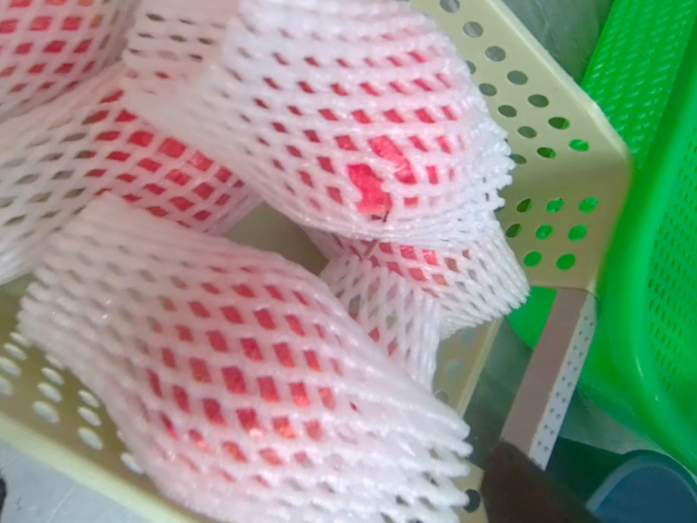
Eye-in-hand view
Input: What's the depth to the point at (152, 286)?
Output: Maybe 5.4 in.
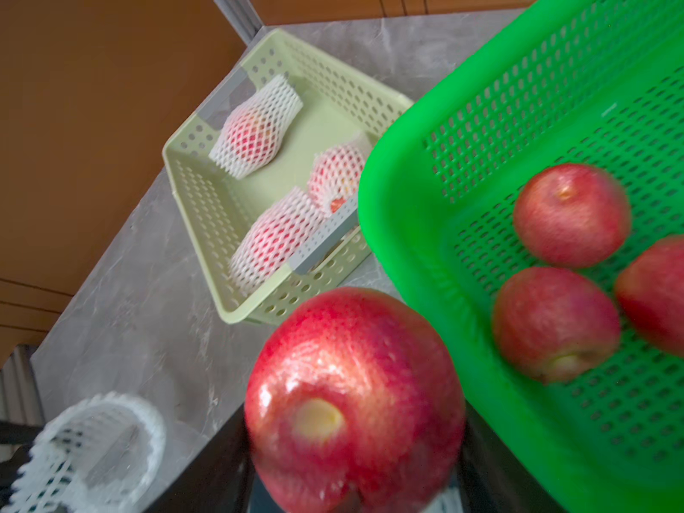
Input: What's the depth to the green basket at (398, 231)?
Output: Maybe 7.2 in.
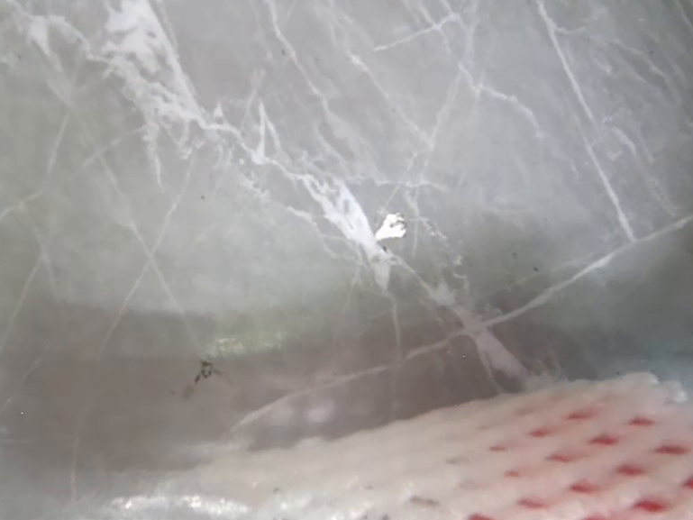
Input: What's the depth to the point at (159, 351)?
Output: Maybe 4.9 in.
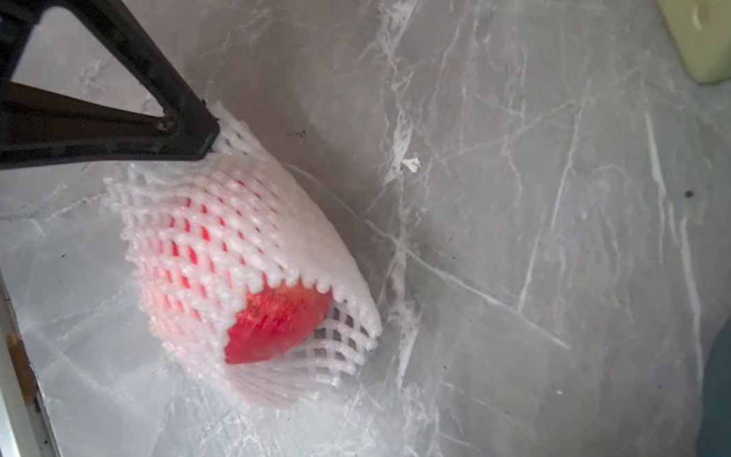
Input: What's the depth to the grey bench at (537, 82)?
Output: Maybe 7.9 in.
